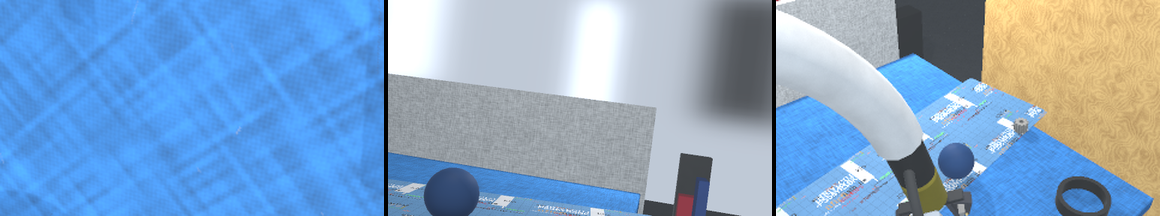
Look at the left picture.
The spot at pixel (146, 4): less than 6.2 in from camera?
Yes
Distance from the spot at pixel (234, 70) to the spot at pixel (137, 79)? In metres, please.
~0.023 m
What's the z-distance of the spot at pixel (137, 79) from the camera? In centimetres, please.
~11.8 cm
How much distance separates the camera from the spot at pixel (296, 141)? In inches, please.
~4.3 in
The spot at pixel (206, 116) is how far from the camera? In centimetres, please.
~11.6 cm
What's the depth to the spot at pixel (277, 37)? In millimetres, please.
~103 mm
